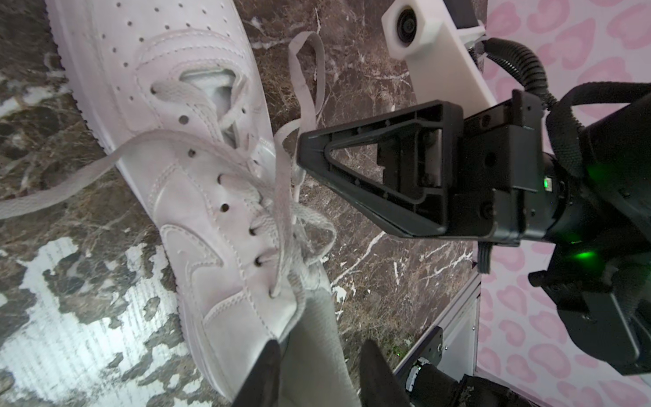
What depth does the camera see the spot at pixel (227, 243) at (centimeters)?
12.9 cm
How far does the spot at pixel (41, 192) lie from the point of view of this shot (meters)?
0.142 m
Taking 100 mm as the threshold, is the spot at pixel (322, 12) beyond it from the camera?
yep
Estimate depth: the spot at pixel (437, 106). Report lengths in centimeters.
15.5 cm
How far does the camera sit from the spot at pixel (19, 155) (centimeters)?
13.9 cm
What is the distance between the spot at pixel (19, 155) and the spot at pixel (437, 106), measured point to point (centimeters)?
21.0 cm
